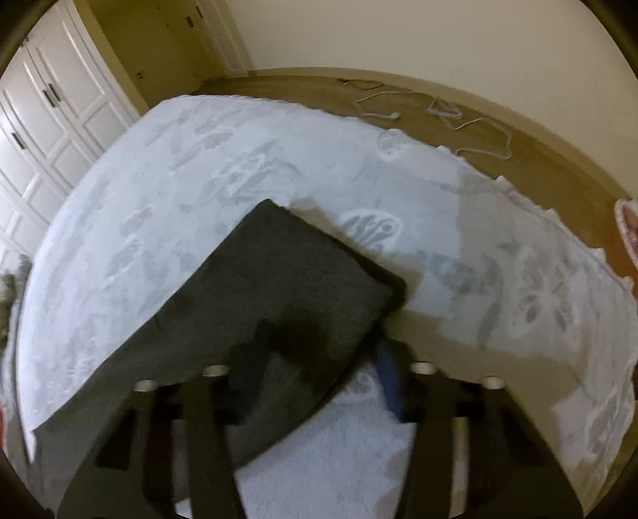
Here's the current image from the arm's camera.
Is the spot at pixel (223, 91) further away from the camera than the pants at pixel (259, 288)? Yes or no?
yes

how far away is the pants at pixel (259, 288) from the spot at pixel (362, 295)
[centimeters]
6.0 centimeters

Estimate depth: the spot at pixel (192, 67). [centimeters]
256.5 centimeters

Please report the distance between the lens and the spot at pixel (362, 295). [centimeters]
12.4 centimeters

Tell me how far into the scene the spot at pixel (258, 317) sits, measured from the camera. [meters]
0.132 meters

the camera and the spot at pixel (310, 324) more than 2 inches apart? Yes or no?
yes

